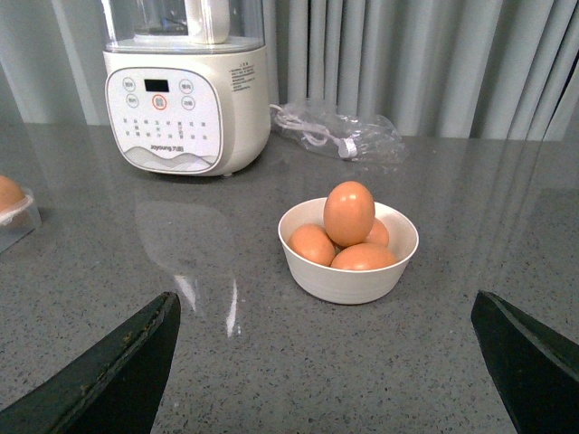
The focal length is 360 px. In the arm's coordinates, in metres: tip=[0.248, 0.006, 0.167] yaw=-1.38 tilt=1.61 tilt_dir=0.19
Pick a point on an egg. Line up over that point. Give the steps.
Egg: at (350, 212)
Where the gripper would land: below the picture
Gap right in the picture: about 0.039 m
Gap up in the picture: about 0.179 m
Picture right, in the arm's axes = (cos(yaw), sin(yaw)) = (cos(-1.38), sin(-1.38)) = (0.190, -0.982)
Picture up, in the arm's axes = (-sin(yaw), cos(yaw)) = (0.982, 0.190)
Move = gap right * picture right + gap up * picture up = 0.039 * (0.190, -0.982) + 0.179 * (0.982, 0.190) = (0.183, -0.004) m
Goal = tip + move = (0.248, 0.006) + (0.183, -0.004) = (0.431, 0.002) m
Distance to move = sqrt(0.183^2 + (-0.004)^2) = 0.183 m
Already lined up (within 0.02 m)? 0.183 >= 0.02, so no
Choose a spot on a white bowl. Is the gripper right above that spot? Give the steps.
White bowl: at (348, 284)
Where the gripper would land: below the picture
Gap right in the picture: about 0.034 m
Gap up in the picture: about 0.142 m
Picture right, in the arm's axes = (cos(yaw), sin(yaw)) = (cos(-1.38), sin(-1.38)) = (0.190, -0.982)
Picture up, in the arm's axes = (-sin(yaw), cos(yaw)) = (0.982, 0.190)
Move = gap right * picture right + gap up * picture up = 0.034 * (0.190, -0.982) + 0.142 * (0.982, 0.190) = (0.146, -0.006) m
Goal = tip + move = (0.248, 0.006) + (0.146, -0.006) = (0.394, 0.000) m
Distance to move = sqrt(0.146^2 + (-0.006)^2) = 0.146 m
Lined up (within 0.02 m)? 0.146 >= 0.02, so no
